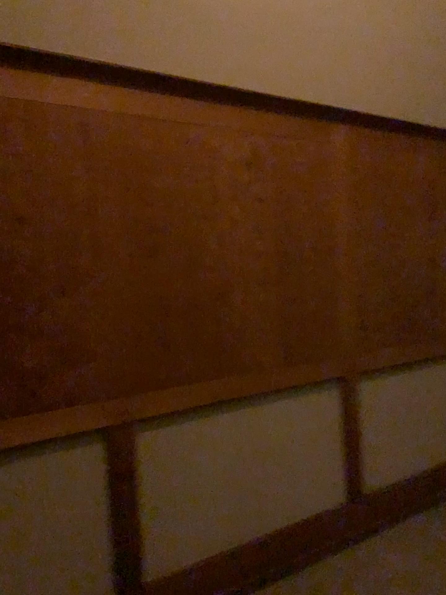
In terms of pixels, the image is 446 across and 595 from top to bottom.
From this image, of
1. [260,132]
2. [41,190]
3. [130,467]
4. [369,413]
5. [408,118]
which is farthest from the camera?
[408,118]

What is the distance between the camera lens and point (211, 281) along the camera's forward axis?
220cm

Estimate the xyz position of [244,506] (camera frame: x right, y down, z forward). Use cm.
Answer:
(10, 101, 231)

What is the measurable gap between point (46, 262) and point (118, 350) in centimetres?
44

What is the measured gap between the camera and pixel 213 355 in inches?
86.7

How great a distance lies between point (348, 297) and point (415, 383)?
0.84m

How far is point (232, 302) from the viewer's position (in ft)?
7.43

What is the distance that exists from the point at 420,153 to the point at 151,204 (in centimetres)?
197

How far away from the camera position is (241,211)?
230 centimetres

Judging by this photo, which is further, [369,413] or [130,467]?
[369,413]

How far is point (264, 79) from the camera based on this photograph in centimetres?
243

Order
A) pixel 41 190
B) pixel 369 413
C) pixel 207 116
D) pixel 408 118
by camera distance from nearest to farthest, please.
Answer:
pixel 41 190, pixel 207 116, pixel 369 413, pixel 408 118

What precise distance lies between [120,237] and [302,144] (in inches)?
44.3

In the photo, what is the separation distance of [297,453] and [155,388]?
0.92 meters

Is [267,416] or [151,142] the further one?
[267,416]

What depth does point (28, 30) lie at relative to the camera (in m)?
1.79

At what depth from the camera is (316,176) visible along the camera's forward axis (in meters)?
2.58

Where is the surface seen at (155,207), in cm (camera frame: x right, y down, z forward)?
(-28, -35, 205)

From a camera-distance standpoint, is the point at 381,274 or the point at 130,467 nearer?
the point at 130,467

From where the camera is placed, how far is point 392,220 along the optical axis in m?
2.94

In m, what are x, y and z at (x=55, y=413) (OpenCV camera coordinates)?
(-0.61, 0.45, 1.80)

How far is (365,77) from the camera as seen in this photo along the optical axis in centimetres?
285

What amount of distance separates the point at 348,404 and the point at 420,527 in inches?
30.3
